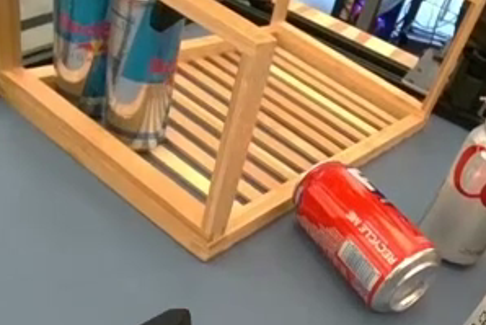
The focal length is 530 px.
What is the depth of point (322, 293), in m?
0.387
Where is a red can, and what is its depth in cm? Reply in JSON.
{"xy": [380, 252], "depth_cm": 35.0}
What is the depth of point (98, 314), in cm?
31.7
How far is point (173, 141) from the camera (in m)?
0.446
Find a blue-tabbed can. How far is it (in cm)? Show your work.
Pixel: (141, 46)
Opposite edges: (108, 60), (174, 71)
Apparent size = √((174 − 108)² + (71 − 60)²) = 67 px
True size ≈ 4.7 cm
Depth = focal length × true size ÷ apparent size = 530 × 4.7 ÷ 67 = 37.2 cm
